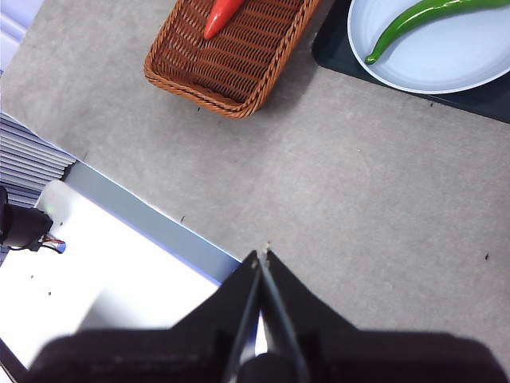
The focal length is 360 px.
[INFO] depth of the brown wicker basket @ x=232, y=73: 0.485 m
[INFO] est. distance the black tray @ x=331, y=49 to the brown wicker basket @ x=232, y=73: 0.133 m
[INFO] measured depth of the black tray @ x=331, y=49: 0.446 m
